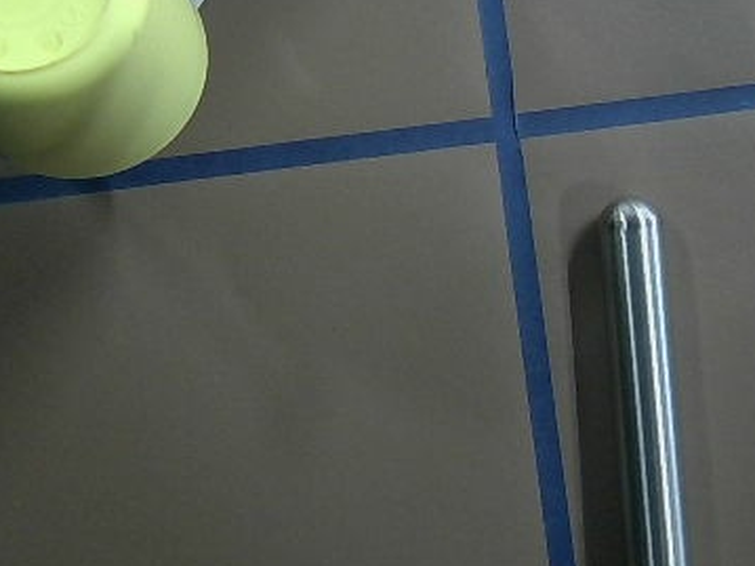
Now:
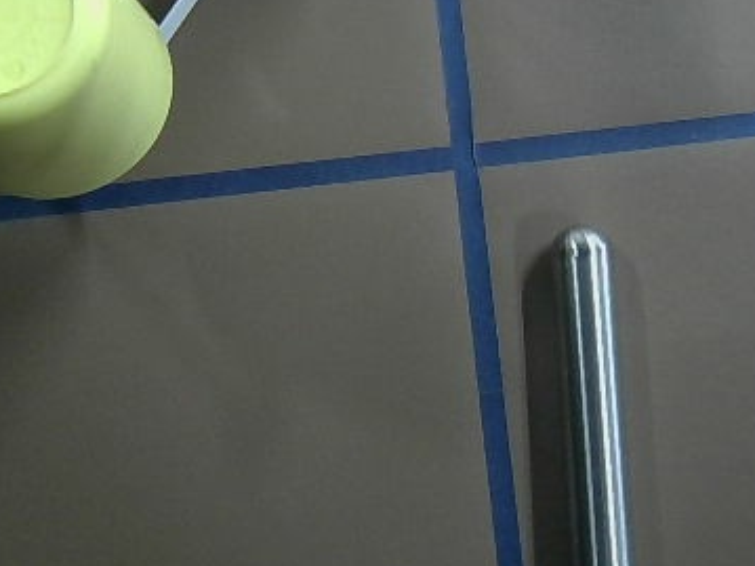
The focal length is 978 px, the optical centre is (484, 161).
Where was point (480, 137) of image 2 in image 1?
[522, 107]
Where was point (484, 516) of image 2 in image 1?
[532, 497]
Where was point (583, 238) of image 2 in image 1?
[632, 210]
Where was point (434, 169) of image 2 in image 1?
[474, 141]
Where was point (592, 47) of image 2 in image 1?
[636, 11]
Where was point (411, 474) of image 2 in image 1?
[456, 456]
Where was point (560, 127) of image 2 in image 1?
[605, 95]
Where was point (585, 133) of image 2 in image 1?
[631, 101]
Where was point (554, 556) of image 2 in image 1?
[604, 537]
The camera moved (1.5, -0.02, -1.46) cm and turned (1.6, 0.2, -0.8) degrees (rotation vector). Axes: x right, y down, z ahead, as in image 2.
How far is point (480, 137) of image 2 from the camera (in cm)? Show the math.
Same point in image 1: (522, 107)
Lens distortion: small
With the camera's turn undone = (522, 107) rotated by (-1.6, -0.2, 0.8) degrees = (519, 135)
Parallax in x = 519 - 480 = 39 px
Pixels from centre = 519 - 484 = 35 px
Depth = (focal length * move right - pixels from centre * move ahead) / parallax = (978 * 1.5 - 35 * (-1.46)) / 39 = (1467 - (-51.1)) / 39 = 1518.1 / 39 = 38.9 cm
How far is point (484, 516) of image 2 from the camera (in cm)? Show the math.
Same point in image 1: (532, 497)
Lens distortion: small
With the camera's turn undone = (532, 497) rotated by (-1.6, -0.2, 0.8) degrees = (524, 528)
Parallax in x = 524 - 484 = 40 px
Pixels from centre = 524 - 484 = 40 px
Depth = (focal length * move right - pixels from centre * move ahead) / parallax = (978 * 1.5 - 40 * (-1.46)) / 40 = (1467 - (-58.4)) / 40 = 1525.4 / 40 = 38.1 cm
